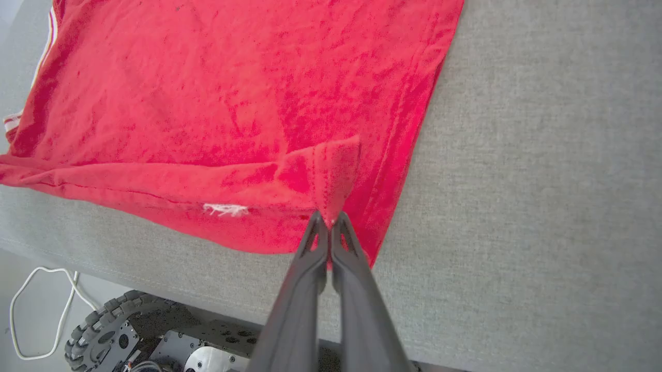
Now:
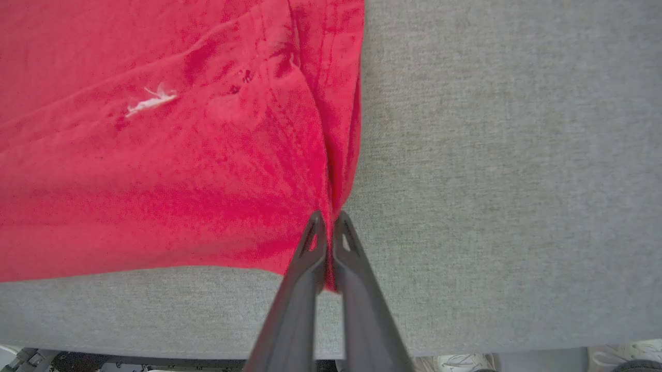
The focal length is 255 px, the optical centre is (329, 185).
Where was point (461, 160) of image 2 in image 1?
[557, 173]
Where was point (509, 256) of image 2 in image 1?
[598, 269]
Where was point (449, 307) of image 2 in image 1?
[532, 310]
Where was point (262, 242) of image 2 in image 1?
[369, 218]
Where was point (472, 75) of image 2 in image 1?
[572, 102]
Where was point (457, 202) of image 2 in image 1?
[550, 210]
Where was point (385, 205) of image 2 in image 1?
[481, 203]
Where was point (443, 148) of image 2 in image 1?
[541, 160]
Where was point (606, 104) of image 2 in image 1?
out of view
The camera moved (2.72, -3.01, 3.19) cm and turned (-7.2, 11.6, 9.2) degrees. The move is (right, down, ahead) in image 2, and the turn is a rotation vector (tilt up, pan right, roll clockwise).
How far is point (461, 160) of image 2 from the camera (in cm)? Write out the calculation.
Same point in image 1: (557, 173)
Lens distortion: too large to triangulate
Estimated depth: about 12.0 cm
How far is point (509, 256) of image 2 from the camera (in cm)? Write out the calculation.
Same point in image 1: (598, 269)
Lens distortion: too large to triangulate
Estimated depth: about 12.5 cm
